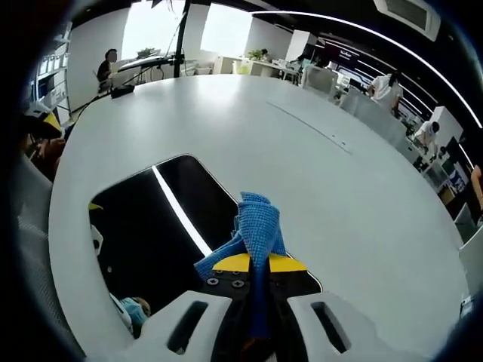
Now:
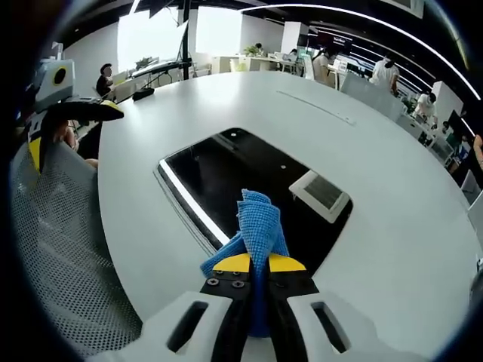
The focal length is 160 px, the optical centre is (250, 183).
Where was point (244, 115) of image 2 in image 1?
[209, 132]
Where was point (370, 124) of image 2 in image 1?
[369, 151]
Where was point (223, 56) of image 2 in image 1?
[226, 57]
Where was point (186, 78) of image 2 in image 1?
[176, 75]
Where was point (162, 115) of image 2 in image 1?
[123, 123]
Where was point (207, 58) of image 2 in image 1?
[211, 56]
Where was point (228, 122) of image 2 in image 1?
[184, 143]
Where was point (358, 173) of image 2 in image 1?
[343, 235]
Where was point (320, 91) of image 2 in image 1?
[317, 106]
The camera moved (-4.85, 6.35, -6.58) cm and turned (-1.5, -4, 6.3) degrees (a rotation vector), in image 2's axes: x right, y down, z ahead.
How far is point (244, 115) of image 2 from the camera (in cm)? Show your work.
Same point in image 1: (209, 132)
Lens distortion: too large to triangulate
Depth ≈ 32.5 cm
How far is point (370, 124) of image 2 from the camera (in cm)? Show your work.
Same point in image 1: (369, 151)
Lens distortion: too large to triangulate
Depth ≈ 44.1 cm
